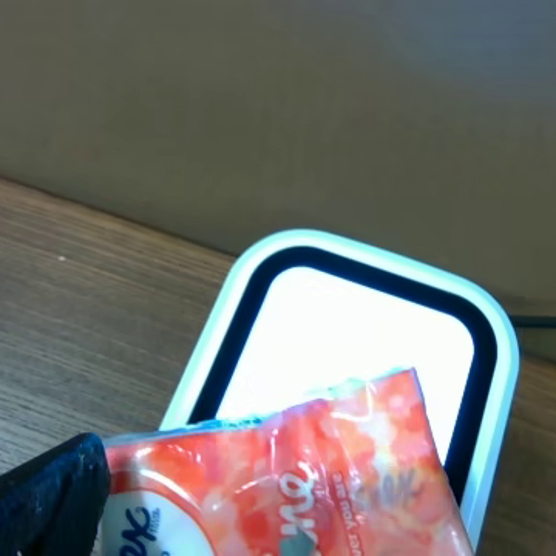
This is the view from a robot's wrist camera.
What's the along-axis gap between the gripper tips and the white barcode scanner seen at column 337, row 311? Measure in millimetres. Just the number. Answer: 56
